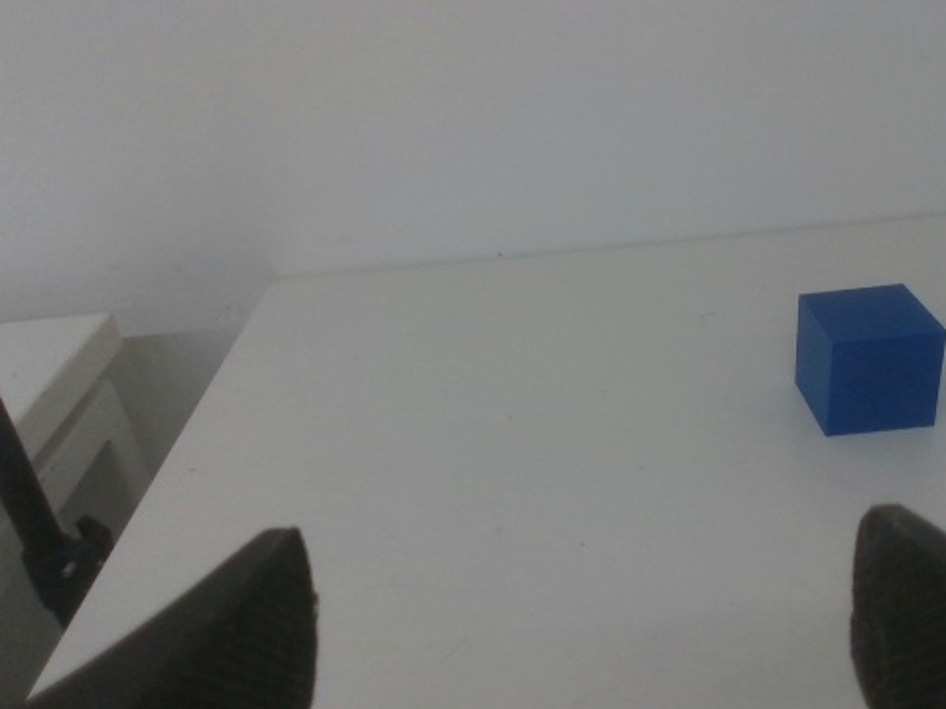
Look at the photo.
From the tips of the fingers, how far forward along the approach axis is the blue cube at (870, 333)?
I'd say 25.6cm.

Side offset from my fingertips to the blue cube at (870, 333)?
That's 12.8cm right.

